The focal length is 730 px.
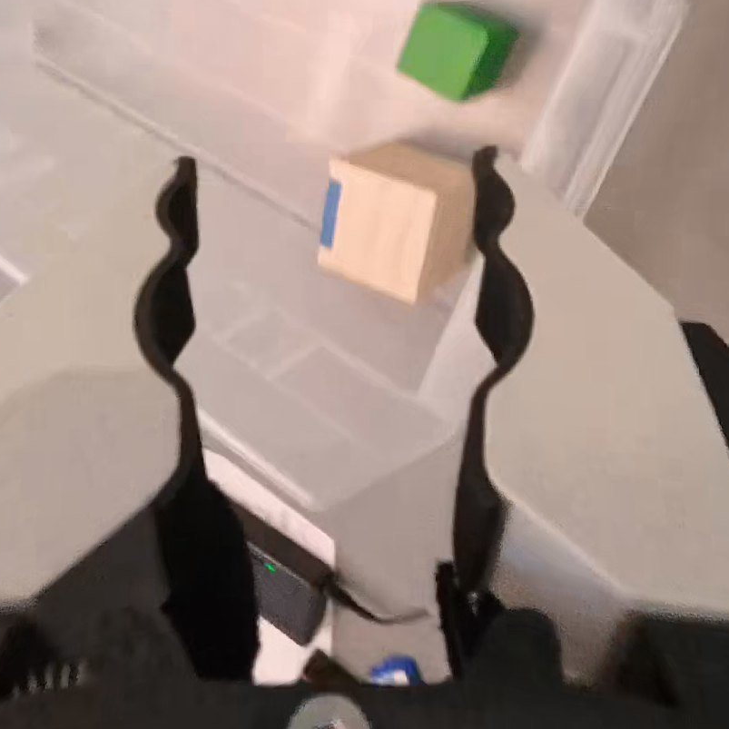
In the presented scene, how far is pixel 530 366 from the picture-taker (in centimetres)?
8.7

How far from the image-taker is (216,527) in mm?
495

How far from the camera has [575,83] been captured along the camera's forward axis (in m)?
0.176

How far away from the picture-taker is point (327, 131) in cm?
27.3

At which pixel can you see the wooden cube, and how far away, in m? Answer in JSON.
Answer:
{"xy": [398, 222], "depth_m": 0.230}

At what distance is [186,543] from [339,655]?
0.495 meters

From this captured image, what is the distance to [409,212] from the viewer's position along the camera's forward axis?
0.226 metres

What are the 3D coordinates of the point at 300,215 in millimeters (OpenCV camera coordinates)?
(-28, -65, 297)

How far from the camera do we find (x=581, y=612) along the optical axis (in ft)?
0.229

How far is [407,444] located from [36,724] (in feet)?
0.601

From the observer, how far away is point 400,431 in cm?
23.7

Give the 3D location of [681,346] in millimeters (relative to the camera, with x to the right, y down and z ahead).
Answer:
(37, -3, 90)

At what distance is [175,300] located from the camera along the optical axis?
10.4cm
